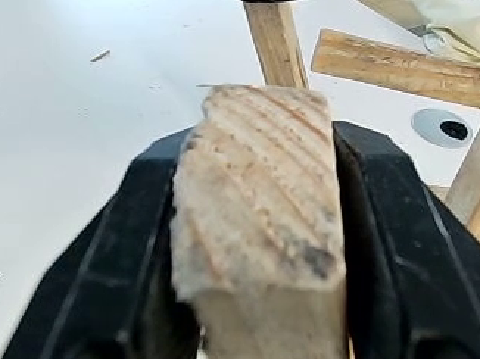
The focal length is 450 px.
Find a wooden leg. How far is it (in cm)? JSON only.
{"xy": [259, 268], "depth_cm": 6.0}
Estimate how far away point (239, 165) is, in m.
0.07
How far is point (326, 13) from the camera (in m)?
0.62
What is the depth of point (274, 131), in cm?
7.6
